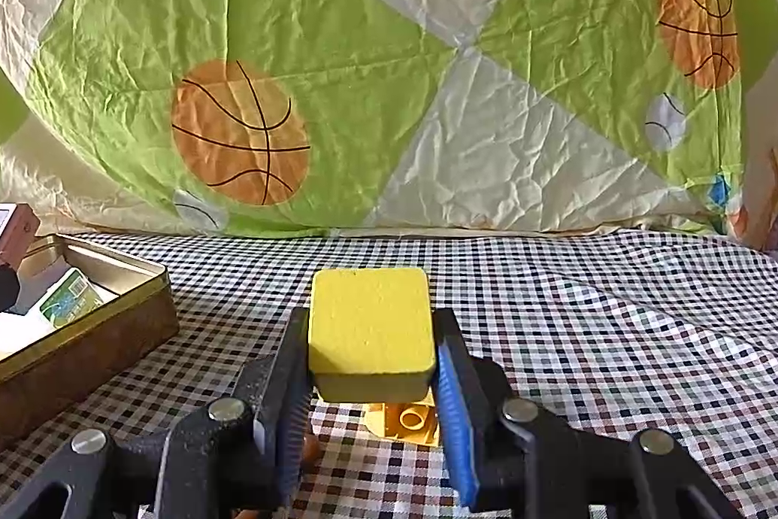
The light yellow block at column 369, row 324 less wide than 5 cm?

Yes.

